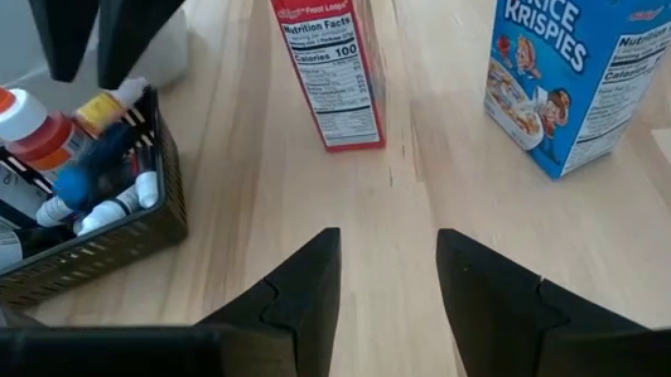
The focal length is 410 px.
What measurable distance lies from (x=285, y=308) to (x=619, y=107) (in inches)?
7.86

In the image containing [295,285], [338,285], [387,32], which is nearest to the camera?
[295,285]

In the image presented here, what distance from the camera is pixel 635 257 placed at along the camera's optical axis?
20.1 centimetres

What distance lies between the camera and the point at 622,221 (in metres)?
0.212

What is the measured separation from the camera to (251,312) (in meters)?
0.064

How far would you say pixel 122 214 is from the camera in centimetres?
24.2

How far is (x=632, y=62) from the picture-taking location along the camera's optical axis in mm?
164

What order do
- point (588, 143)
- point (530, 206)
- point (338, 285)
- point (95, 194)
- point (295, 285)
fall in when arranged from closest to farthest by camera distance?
point (295, 285) < point (338, 285) < point (588, 143) < point (530, 206) < point (95, 194)

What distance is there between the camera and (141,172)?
0.822ft

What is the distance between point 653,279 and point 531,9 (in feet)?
0.478

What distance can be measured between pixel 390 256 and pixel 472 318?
15.2 cm

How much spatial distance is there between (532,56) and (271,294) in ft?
0.640

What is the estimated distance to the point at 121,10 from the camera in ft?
0.712

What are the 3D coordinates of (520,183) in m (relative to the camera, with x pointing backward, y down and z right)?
(-0.239, -0.003, 0.111)

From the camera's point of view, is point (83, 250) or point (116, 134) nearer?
point (83, 250)

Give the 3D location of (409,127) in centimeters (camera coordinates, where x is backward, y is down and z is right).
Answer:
(-28.1, -4.2, 5.1)

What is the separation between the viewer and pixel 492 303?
0.072m

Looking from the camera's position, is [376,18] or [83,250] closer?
[83,250]

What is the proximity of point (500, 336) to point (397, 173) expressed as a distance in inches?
7.71

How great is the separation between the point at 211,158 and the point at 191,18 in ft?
0.666

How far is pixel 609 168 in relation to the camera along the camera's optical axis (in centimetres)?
23.1

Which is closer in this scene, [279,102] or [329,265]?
[329,265]

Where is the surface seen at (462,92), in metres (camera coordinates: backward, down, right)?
(-0.288, -0.069, 0.091)
